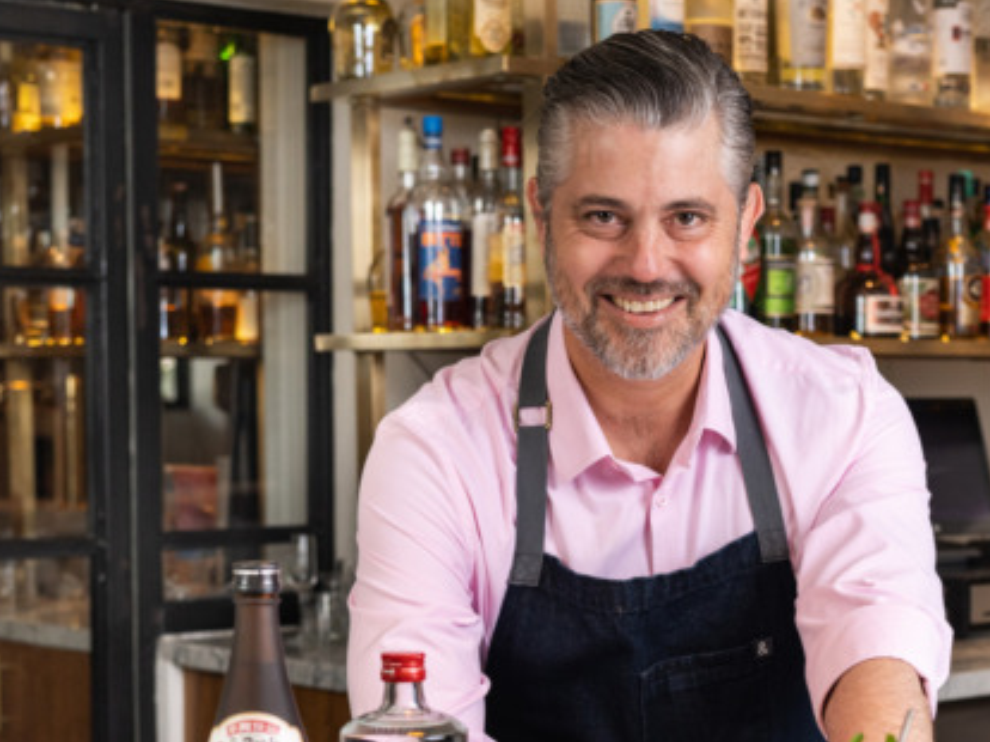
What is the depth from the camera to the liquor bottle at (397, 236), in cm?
358.4
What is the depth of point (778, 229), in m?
3.68
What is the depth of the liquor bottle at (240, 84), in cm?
381.1
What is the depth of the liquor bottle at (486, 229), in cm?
352.7
